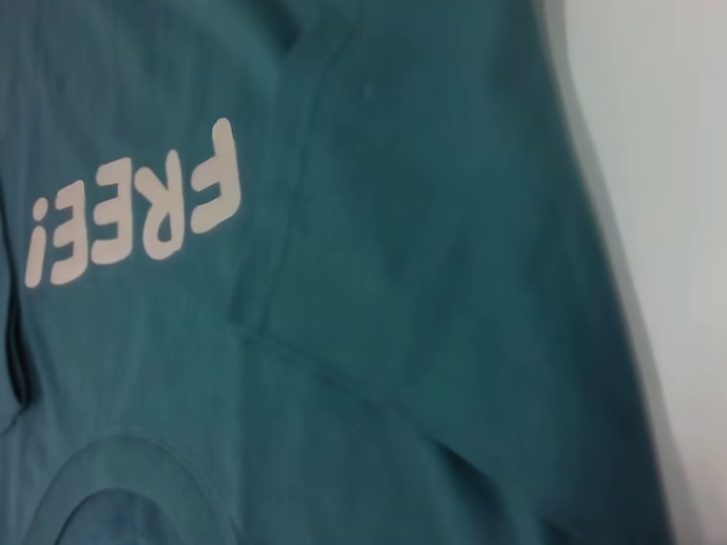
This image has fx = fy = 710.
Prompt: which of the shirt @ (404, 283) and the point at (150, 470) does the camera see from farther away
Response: Depth comparison of the shirt @ (404, 283) and the point at (150, 470): the farther is the point at (150, 470).

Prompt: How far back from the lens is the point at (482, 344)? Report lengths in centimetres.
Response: In camera coordinates, the point at (482, 344) has a depth of 22.4 centimetres.

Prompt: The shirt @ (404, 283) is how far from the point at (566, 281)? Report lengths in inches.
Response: Going straight from the point at (566, 281) to the shirt @ (404, 283) covers 2.3 inches.

